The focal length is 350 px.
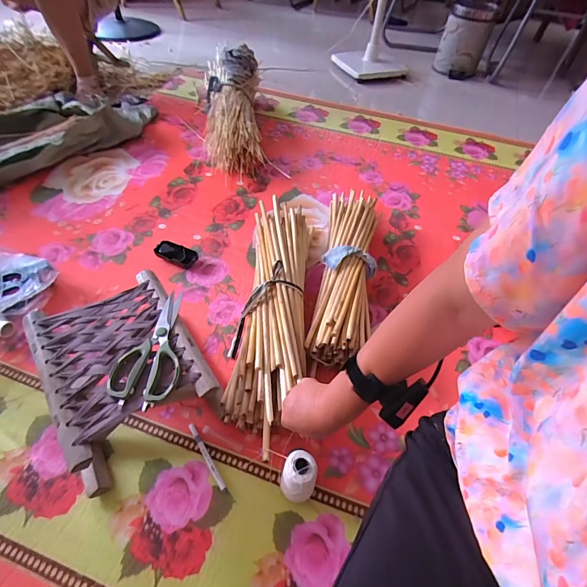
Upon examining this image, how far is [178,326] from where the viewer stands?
23.74 inches

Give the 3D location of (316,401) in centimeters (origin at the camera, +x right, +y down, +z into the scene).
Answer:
(3.2, 15.4, 50.0)

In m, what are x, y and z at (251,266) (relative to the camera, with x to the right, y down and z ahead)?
(-0.111, -0.072, 0.938)

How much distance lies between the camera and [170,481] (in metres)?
0.592

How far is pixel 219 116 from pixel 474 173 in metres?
0.936

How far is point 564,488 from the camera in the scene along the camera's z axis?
0.579ft

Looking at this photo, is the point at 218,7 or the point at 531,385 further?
the point at 218,7

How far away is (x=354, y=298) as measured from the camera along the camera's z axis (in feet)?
2.417

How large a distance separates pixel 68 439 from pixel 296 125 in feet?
4.376

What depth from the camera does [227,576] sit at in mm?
519

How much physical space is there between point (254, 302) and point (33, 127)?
115.8cm

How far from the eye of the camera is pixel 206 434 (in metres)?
0.640

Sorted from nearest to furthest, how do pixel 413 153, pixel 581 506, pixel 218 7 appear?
pixel 581 506
pixel 413 153
pixel 218 7

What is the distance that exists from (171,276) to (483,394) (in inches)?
29.80

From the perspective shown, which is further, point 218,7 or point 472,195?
point 218,7

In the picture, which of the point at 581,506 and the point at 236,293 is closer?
the point at 581,506

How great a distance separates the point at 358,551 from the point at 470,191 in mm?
1222

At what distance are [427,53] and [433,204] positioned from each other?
1.456 m

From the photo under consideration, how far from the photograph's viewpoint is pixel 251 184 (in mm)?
1153

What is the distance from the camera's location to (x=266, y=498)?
59.0 cm

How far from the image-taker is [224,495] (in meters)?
0.586

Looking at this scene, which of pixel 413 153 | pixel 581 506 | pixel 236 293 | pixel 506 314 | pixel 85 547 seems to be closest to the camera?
pixel 581 506

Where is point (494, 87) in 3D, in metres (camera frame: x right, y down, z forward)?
(1.096, -1.119, 1.915)
